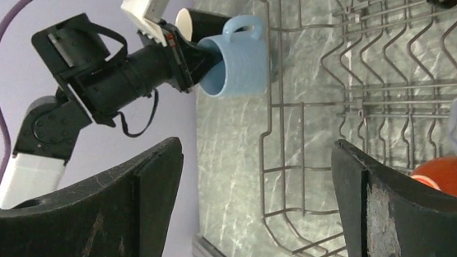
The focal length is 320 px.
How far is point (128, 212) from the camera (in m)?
0.09
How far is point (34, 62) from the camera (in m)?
0.67
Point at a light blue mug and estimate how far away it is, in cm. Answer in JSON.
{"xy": [241, 74], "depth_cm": 47.7}
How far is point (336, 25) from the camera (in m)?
0.42
